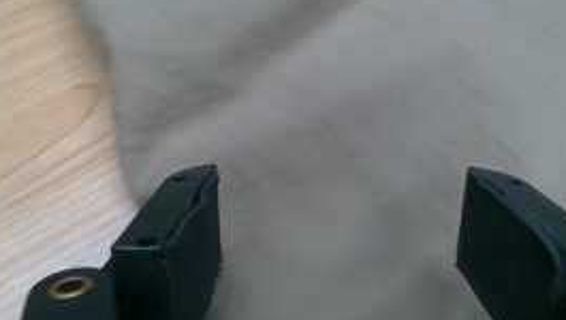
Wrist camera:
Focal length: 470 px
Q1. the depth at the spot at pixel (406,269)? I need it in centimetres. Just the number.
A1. 9.5

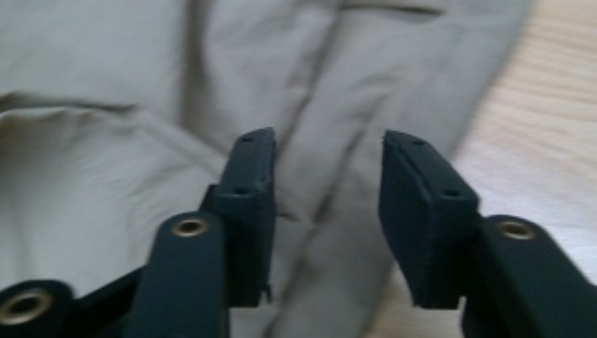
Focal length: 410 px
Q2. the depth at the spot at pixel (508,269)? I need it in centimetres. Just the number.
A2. 6.1

